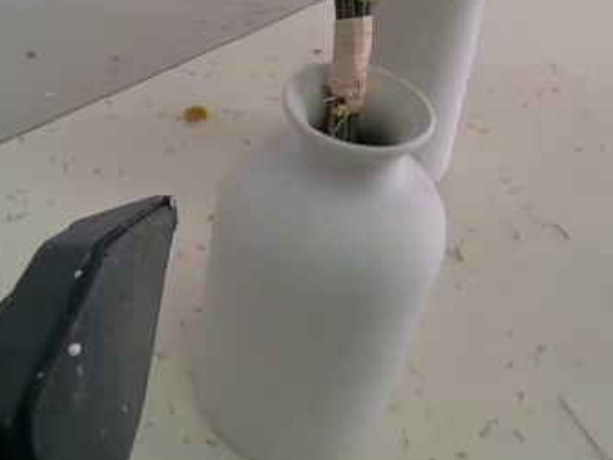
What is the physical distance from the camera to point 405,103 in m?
0.222

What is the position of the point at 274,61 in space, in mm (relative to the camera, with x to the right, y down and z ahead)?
(-22, -115, 485)

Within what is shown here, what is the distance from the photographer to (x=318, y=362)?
0.246 m

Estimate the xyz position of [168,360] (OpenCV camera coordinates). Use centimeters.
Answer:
(-5.6, 5.3, 30.0)

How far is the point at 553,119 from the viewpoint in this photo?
485 millimetres

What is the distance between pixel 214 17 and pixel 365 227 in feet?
1.138

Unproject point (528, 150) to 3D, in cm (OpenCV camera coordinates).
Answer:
(14.2, -5.1, 45.2)

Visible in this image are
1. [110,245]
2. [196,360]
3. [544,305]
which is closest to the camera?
[110,245]

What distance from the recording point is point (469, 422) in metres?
0.301

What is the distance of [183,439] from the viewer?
27.7 cm

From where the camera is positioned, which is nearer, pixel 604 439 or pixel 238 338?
pixel 238 338

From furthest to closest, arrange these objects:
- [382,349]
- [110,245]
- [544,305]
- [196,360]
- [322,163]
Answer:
[544,305] > [196,360] > [382,349] > [322,163] > [110,245]

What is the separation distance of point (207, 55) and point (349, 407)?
0.947 feet

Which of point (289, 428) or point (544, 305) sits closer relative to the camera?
point (289, 428)

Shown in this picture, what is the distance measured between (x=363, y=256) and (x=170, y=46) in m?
0.309

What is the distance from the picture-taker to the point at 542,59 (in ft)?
1.806

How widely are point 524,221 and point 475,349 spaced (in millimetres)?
103

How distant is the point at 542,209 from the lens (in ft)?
1.349

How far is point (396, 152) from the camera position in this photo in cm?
20.4

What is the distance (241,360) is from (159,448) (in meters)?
0.055

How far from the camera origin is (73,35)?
467mm

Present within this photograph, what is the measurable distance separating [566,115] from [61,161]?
1.093 feet

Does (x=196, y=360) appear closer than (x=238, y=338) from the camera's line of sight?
No
